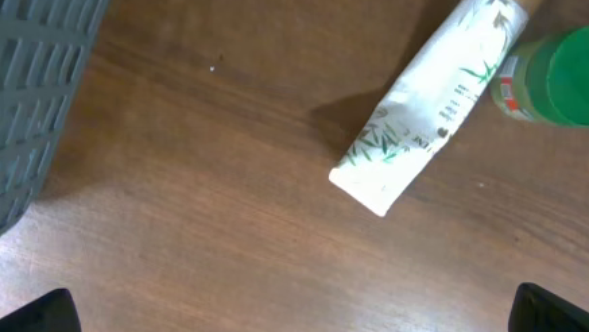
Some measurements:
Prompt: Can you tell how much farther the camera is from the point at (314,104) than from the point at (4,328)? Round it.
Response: Roughly 28 centimeters farther from the camera.

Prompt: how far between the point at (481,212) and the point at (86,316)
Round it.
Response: Approximately 36 centimeters.

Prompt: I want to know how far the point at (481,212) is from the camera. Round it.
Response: 38 centimeters, roughly.

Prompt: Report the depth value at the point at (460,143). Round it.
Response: The camera is 37 centimeters from the point at (460,143).

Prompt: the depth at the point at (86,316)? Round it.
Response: Maybe 39 centimeters.

